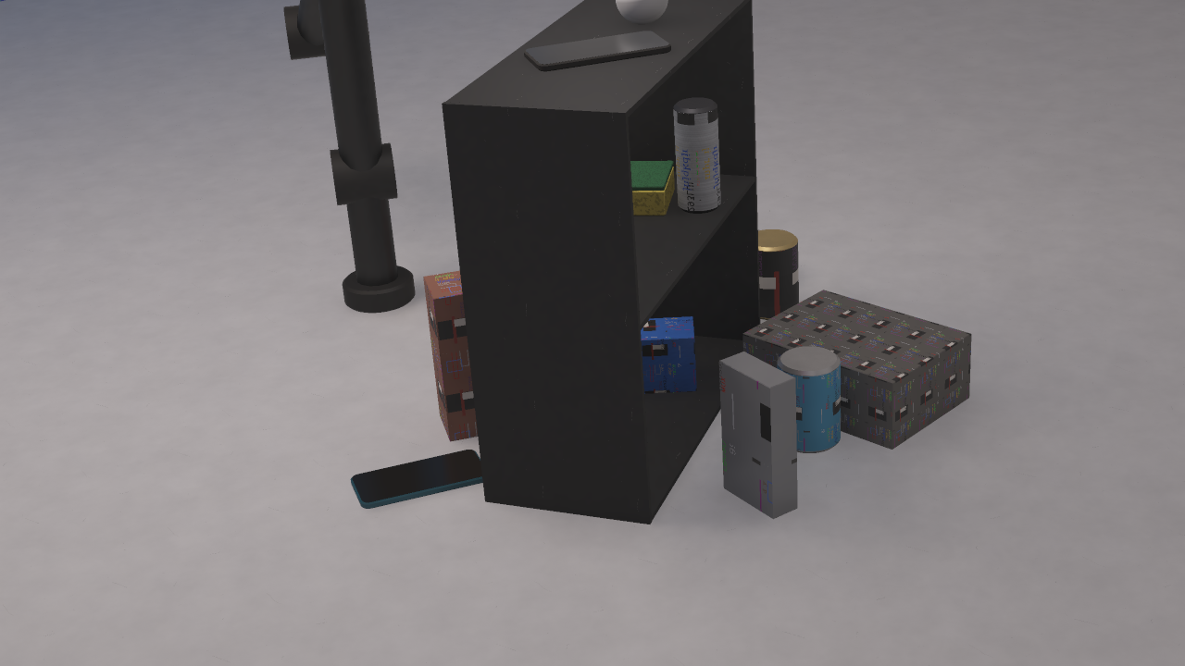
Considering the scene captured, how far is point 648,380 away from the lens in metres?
2.145

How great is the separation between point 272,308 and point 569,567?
86.6 centimetres

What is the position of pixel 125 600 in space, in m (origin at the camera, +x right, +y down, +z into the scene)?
(-0.503, 0.289, 1.813)

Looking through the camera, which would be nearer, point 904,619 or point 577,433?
point 904,619

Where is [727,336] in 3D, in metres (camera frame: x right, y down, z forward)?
(0.183, 0.004, 2.282)

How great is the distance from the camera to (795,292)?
7.672 ft

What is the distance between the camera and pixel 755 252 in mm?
2214

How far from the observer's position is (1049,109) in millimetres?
3078

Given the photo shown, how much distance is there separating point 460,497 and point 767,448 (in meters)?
0.373

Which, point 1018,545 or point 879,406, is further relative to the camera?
point 879,406

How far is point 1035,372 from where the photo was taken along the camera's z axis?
215.1cm

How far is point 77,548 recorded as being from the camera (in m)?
1.917

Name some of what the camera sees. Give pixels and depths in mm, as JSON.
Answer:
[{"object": "box", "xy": [759, 434], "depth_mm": 1846}]

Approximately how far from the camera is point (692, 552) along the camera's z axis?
1.824 metres

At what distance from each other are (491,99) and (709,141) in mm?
370

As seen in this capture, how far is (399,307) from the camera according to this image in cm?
246.3

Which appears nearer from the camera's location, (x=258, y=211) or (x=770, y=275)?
(x=770, y=275)

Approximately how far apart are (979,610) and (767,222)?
1.084m
